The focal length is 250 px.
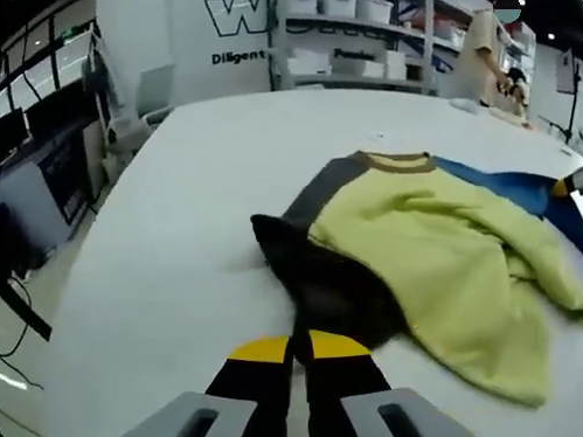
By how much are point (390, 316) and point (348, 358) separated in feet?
0.279

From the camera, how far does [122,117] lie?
1.670m

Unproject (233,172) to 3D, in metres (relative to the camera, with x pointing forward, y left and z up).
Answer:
(0.329, 0.080, 0.063)

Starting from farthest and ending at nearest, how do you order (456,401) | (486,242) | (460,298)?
1. (486,242)
2. (460,298)
3. (456,401)

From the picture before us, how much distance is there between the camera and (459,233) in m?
0.207

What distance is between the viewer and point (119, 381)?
0.111 meters

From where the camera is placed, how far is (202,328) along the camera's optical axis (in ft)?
0.499

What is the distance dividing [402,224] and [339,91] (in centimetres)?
82.1

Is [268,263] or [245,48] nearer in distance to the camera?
[268,263]

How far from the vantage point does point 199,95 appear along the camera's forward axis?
2.106 meters

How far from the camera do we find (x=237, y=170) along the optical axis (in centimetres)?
33.6

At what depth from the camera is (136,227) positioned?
0.243 metres

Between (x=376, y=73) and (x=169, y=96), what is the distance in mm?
1837

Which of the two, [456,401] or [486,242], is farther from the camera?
[486,242]

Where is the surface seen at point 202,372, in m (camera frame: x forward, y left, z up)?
(0.127, 0.056, -0.096)

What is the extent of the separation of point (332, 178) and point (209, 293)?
0.188 m

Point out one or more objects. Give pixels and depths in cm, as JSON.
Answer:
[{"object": "white table", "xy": [182, 223], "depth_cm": 24.5}, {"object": "garment", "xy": [439, 247], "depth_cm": 17.6}]

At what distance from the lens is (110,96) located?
151.7 centimetres
